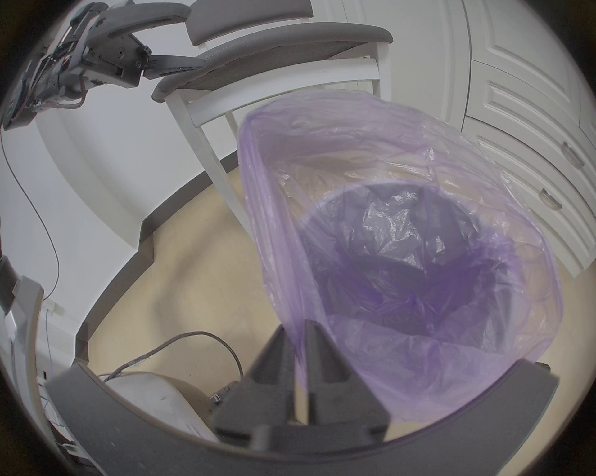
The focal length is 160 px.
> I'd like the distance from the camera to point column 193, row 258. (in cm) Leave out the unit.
52.1
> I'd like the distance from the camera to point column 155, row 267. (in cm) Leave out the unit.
55.7
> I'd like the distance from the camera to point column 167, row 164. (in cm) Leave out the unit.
64.1
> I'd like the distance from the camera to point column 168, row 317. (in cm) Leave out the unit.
39.5
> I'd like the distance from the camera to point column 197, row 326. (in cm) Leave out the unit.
35.9
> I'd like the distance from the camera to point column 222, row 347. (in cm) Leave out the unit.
31.5
